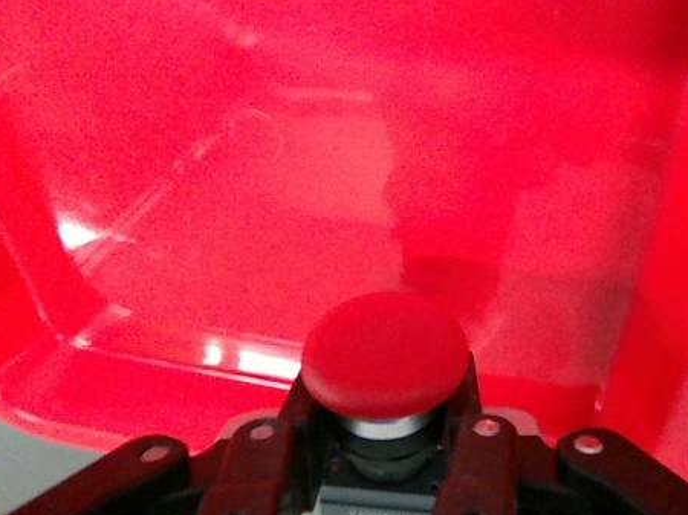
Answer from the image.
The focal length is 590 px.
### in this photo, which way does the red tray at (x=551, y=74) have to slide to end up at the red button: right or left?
Left.

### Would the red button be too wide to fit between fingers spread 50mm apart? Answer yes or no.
No.

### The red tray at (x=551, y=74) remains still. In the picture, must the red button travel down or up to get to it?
Up.

